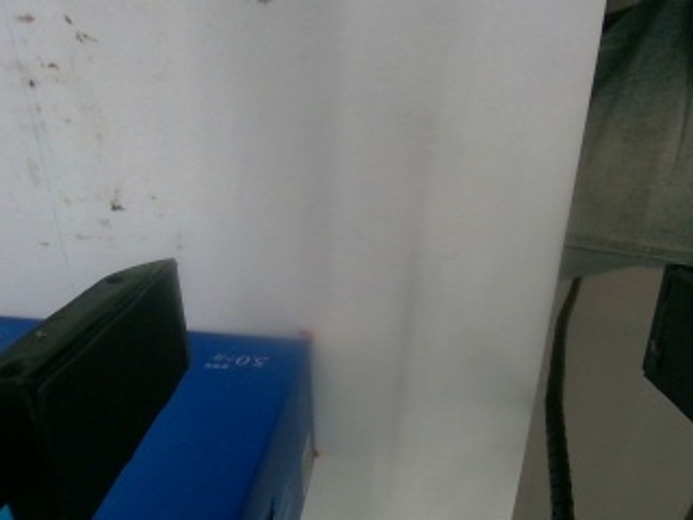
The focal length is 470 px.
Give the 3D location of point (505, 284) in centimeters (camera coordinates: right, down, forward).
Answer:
(9.2, 1.4, 26.8)

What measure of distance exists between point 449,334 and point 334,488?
153 mm

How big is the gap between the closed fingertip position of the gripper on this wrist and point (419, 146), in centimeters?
15.1

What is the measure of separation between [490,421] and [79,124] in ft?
1.00

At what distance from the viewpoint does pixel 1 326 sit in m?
0.31

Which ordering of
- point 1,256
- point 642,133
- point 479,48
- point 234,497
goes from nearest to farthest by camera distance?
point 234,497 < point 479,48 < point 1,256 < point 642,133

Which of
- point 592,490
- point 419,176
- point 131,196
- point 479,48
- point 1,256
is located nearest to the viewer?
point 479,48

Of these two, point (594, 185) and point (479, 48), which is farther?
point (594, 185)

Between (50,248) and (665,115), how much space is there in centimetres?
42.9

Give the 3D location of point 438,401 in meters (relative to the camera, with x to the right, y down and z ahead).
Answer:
(0.060, 0.093, 0.304)

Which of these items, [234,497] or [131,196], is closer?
[234,497]

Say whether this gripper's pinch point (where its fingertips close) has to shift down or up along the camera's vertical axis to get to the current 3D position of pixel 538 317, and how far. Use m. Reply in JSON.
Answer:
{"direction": "down", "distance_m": 0.027}

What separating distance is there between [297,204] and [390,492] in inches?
8.72

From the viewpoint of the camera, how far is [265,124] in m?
0.25

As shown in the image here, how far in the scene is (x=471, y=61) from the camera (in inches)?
8.98

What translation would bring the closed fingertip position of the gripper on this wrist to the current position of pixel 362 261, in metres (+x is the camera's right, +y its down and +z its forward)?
(-0.005, -0.007, 0.161)

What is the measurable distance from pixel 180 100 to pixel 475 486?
313 millimetres

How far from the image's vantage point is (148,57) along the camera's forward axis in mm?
248

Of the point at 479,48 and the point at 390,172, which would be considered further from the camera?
the point at 390,172

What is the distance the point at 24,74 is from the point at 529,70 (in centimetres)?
26.5

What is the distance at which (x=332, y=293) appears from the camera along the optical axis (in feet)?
0.93

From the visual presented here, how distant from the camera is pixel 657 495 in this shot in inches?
44.86

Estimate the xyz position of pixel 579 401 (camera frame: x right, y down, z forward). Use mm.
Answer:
(542, 331, 1065)

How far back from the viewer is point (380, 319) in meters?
0.29

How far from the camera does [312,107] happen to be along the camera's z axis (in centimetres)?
24.6

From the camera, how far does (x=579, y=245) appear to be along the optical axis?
1.221 ft

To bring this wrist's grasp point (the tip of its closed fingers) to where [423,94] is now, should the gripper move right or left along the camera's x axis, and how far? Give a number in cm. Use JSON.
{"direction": "right", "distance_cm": 2.4}
